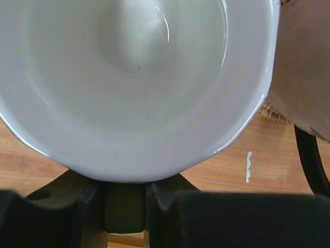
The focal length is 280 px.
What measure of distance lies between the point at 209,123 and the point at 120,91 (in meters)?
0.036

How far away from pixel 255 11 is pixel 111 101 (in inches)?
2.09

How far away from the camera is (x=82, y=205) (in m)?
0.062

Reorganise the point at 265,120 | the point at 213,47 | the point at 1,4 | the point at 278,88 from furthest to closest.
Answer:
the point at 265,120
the point at 278,88
the point at 213,47
the point at 1,4

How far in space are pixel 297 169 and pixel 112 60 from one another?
0.600 ft

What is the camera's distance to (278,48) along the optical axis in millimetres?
153

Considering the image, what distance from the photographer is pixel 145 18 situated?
0.356 feet

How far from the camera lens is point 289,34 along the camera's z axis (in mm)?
145

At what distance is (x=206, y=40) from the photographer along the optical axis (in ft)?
0.310

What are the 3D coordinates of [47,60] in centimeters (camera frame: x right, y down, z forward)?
(-3.8, -2.1, 8.6)

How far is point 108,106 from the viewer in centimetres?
9.4

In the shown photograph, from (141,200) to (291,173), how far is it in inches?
6.84

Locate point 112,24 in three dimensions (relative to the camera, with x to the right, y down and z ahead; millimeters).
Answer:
(-21, -39, 107)

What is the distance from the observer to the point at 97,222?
3.10 inches

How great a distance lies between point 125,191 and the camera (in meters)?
0.093

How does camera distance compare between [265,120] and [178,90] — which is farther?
[265,120]

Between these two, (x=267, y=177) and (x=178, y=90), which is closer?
(x=178, y=90)

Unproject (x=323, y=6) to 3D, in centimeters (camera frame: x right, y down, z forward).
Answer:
(7.2, -5.3, 12.9)

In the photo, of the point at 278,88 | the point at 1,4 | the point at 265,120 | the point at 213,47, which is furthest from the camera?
the point at 265,120

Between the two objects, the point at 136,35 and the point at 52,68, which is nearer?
the point at 52,68

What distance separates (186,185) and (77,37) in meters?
0.064

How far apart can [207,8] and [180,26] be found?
1.5 centimetres

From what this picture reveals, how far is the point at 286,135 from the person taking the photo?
0.220 meters
